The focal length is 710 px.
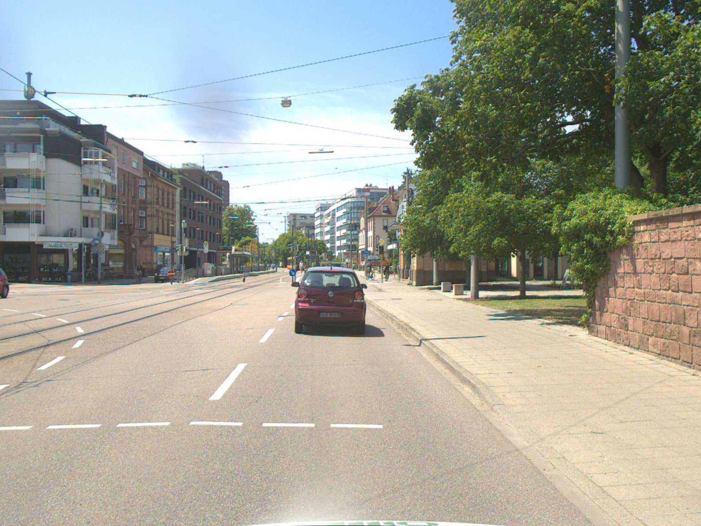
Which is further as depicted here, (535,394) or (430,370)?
(430,370)

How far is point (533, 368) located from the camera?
9.76 m

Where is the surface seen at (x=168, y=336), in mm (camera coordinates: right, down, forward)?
(-4074, 1563, 15825)

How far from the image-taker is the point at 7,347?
14.1 meters

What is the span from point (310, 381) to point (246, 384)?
2.88 feet

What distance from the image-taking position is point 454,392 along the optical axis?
874cm

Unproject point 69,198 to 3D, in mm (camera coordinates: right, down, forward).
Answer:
(-24772, -5386, 62029)

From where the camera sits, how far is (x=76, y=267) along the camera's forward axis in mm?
64765

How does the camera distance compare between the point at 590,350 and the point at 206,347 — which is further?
the point at 206,347

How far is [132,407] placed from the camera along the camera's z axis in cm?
764

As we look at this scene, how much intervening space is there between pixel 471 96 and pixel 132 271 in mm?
65316

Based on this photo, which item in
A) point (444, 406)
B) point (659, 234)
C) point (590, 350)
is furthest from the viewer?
point (590, 350)

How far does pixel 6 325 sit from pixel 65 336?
14.8 feet

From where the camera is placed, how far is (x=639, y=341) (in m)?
11.1

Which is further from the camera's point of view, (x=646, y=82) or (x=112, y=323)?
(x=112, y=323)

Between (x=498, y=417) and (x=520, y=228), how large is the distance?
21.4 metres

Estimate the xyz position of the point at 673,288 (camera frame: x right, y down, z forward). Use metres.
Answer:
(4.58, 0.34, 10.09)

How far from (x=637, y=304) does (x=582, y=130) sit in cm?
825

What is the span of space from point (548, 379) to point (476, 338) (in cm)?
477

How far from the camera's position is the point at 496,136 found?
64.4 ft

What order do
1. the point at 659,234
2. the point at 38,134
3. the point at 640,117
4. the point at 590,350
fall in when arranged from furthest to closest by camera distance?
the point at 38,134 > the point at 640,117 > the point at 590,350 > the point at 659,234

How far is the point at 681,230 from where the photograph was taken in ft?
32.1

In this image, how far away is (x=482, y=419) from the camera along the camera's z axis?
285 inches
